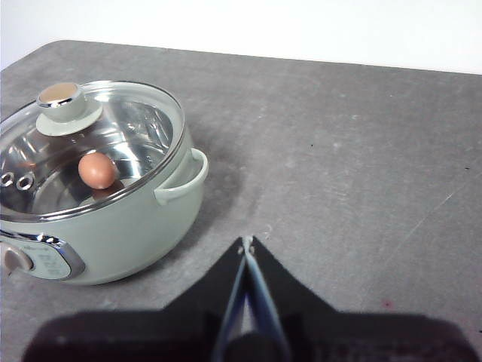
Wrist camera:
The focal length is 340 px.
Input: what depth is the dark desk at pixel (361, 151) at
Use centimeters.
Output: It's about 53.2 cm away.
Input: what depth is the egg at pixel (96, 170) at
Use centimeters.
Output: It's about 41.9 cm away.
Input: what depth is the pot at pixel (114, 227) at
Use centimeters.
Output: It's about 32.9 cm away.
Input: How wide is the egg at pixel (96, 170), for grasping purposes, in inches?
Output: Roughly 1.9 in.
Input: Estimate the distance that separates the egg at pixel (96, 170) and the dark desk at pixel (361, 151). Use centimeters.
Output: They're about 38.3 cm apart.
